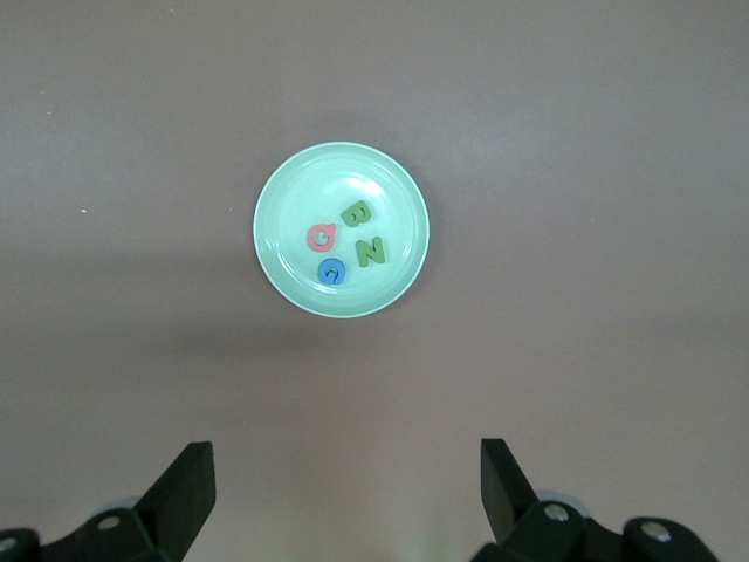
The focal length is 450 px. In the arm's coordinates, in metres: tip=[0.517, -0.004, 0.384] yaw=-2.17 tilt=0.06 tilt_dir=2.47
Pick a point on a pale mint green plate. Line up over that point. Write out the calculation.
Pale mint green plate: at (344, 268)
Spot straight below the gripper: (366, 276)
Error right in the image ≈ -0.025 m
Error up in the image ≈ 0.010 m
Image right, in the arm's axes = (cos(yaw), sin(yaw)) = (cos(-2.17), sin(-2.17)) = (-0.564, -0.826)
Image up, in the arm's axes = (-sin(yaw), cos(yaw)) = (0.826, -0.564)
Move = error right × image right + error up × image up = -0.025 × (-0.564, -0.826) + 0.010 × (0.826, -0.564) = (0.022, 0.015) m
Target = tip + move = (0.517, -0.004) + (0.022, 0.015) = (0.539, 0.011) m
Length of the move = √(0.022² + 0.015²) = 0.027 m
Already lined up (within 0.02 m)? 0.027 ≥ 0.02, so no
